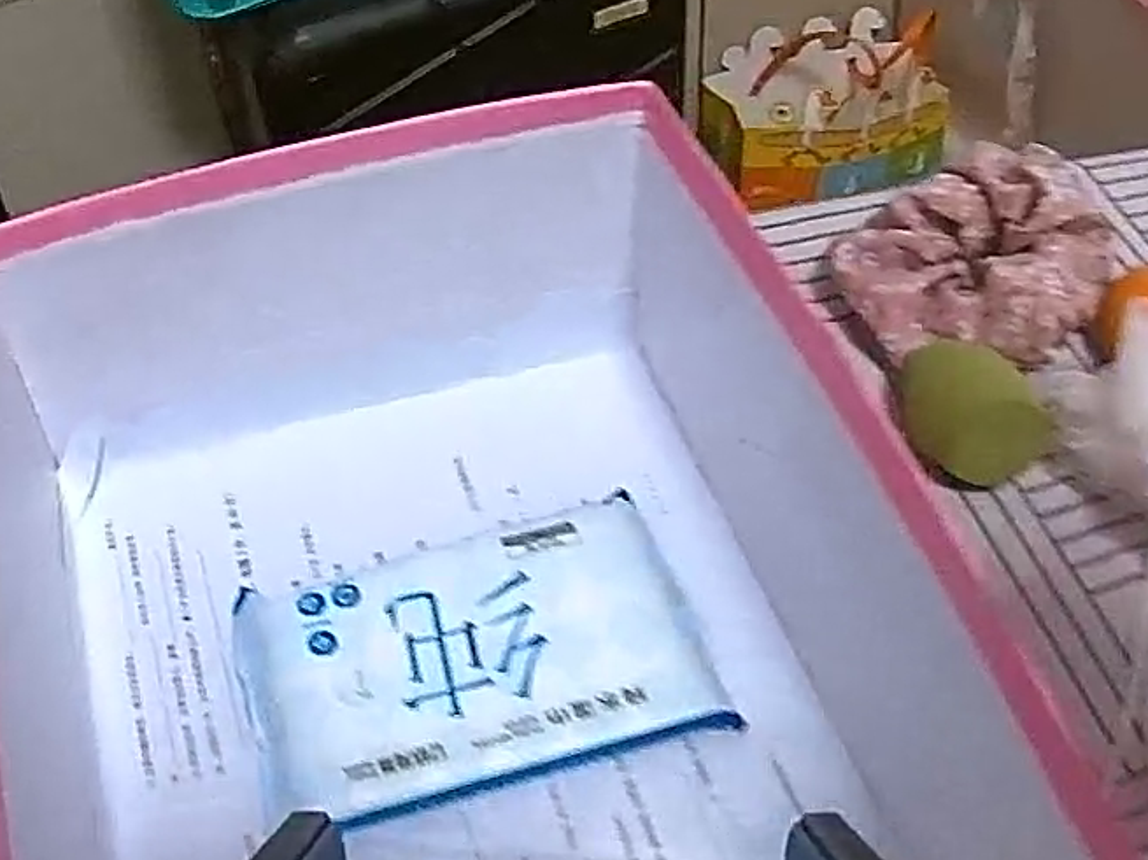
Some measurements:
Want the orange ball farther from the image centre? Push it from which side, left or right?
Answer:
left
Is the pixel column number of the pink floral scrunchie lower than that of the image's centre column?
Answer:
no
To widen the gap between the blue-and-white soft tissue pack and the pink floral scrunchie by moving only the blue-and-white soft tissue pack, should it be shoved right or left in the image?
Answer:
left
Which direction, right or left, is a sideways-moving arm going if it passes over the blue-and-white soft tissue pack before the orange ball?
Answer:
right
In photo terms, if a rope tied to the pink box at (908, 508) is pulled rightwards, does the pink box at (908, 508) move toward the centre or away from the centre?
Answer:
away from the centre
